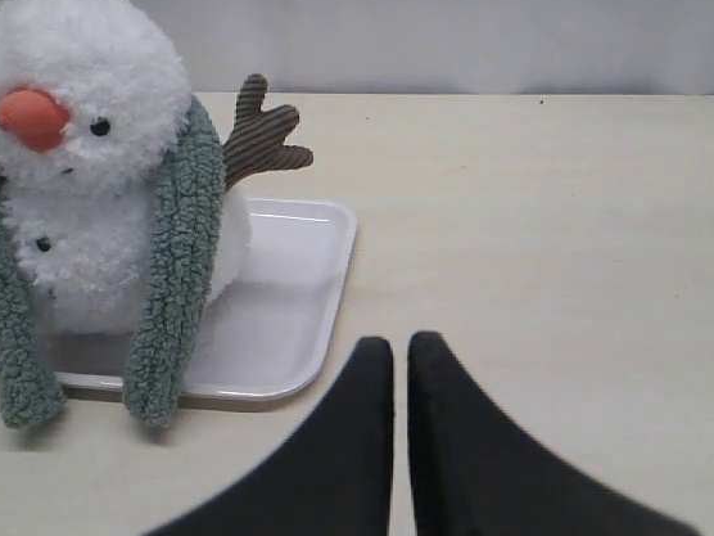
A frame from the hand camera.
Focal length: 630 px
distance to the spot at <500, 122> minus distance to the snowman at <81, 117> (inches): 13.4
3D distance between the snowman at <81, 117> and the spot at <35, 160> (inches): 1.2
estimated depth of the spot at <44, 162> (inches): 11.6
